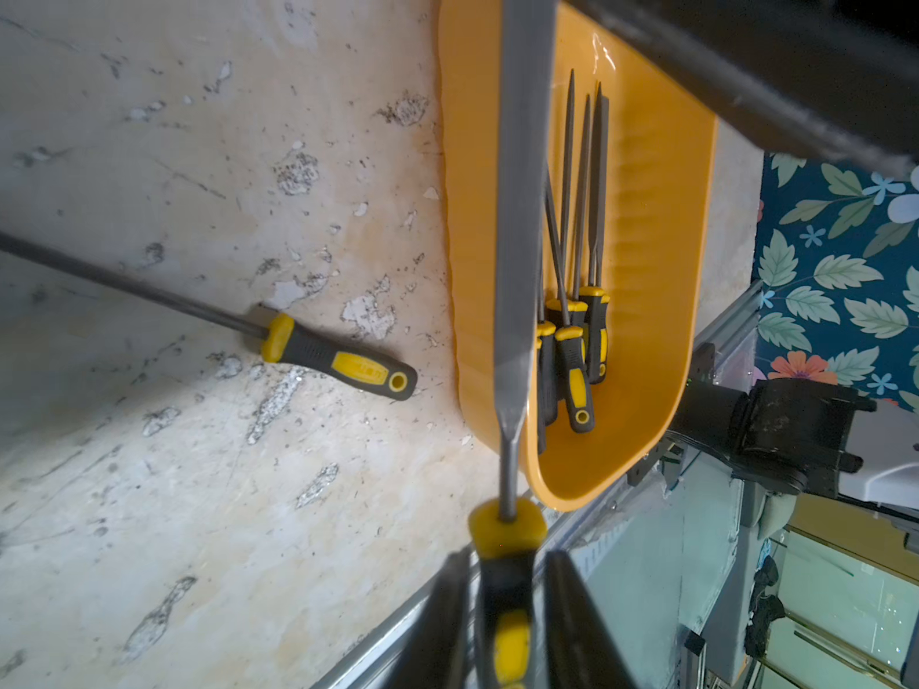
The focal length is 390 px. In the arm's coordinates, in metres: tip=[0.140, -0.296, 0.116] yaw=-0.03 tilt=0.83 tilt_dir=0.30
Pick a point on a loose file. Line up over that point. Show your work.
Loose file: at (337, 362)
Spot straight below the gripper: (335, 433)
Error right in the picture ~ -0.002 m
Error up in the picture ~ 0.033 m
Picture right, in the arm's axes = (cos(yaw), sin(yaw)) = (cos(-0.03), sin(-0.03)) = (1.000, -0.030)
Picture up, in the arm's axes = (-sin(yaw), cos(yaw)) = (0.030, 1.000)
Move = error right * picture right + error up * picture up = -0.002 * (1.000, -0.030) + 0.033 * (0.030, 1.000) = (-0.001, 0.033) m
Target = tip + move = (0.140, -0.296) + (-0.001, 0.033) = (0.139, -0.263) m
Distance to move = sqrt((-0.001)**2 + 0.033**2) = 0.033 m
Lined up to begin with (within 0.02 m)? 0.033 >= 0.02, so no
